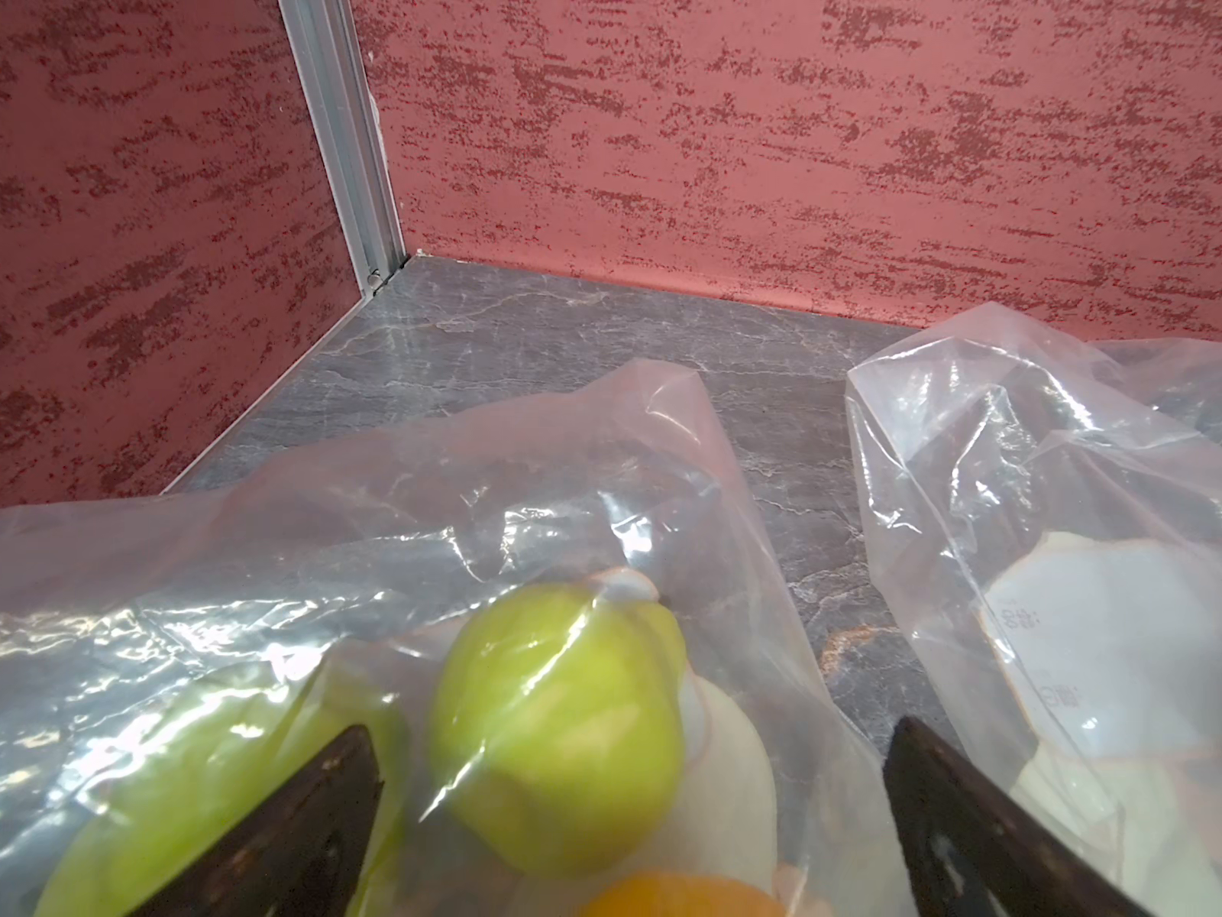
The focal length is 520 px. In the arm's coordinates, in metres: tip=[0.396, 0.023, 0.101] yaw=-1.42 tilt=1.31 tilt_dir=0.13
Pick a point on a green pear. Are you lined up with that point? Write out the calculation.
Green pear: pixel (554, 732)
Going straight down, the gripper lands at: (617, 829)
Offset right in the picture: about -0.017 m
Offset up in the picture: about 0.016 m
Picture right, in the arm's axes = (cos(yaw), sin(yaw)) = (cos(-1.42), sin(-1.42)) = (0.150, -0.989)
Picture up, in the arm's axes = (-sin(yaw), cos(yaw)) = (0.989, 0.150)
Move = offset right * picture right + offset up * picture up = -0.017 * (0.150, -0.989) + 0.016 * (0.989, 0.150) = (0.013, 0.019) m
Target = tip + move = (0.396, 0.023) + (0.013, 0.019) = (0.409, 0.042) m
Length of the move = sqrt(0.013^2 + 0.019^2) = 0.023 m
Lined up (within 0.02 m)? 0.023 >= 0.02, so no
